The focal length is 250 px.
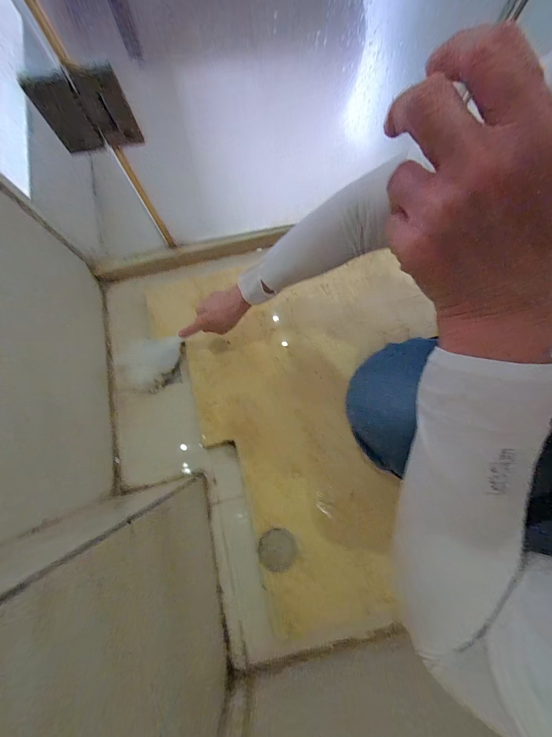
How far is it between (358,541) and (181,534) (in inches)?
13.87

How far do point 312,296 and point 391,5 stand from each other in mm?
414

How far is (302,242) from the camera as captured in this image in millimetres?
338

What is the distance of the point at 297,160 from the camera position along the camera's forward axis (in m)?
0.531

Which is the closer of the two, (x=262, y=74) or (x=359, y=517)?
(x=262, y=74)

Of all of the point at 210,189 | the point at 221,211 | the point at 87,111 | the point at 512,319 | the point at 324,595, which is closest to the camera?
the point at 512,319

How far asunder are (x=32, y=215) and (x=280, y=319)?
511 mm

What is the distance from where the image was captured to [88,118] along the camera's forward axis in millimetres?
361

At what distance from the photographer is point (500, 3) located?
0.353m

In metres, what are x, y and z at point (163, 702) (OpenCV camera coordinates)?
(-0.149, 0.444, 0.337)

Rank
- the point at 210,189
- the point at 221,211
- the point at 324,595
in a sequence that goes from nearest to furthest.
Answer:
the point at 324,595 < the point at 210,189 < the point at 221,211

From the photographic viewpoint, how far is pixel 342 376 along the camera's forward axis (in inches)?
22.46

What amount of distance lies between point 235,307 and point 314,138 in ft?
1.202

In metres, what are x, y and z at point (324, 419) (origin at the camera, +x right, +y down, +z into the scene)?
(0.105, 0.111, 0.552)

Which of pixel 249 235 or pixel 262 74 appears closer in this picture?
pixel 262 74

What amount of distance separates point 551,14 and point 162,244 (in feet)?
2.987

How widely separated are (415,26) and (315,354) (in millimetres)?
515

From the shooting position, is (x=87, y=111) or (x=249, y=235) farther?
(x=249, y=235)

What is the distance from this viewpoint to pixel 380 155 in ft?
1.688

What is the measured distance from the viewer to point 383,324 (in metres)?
0.596

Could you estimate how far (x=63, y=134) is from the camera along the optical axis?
0.375 meters

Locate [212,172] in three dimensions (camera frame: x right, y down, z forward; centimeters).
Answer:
(-13.2, -40.6, 52.4)

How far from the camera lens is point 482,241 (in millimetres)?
128
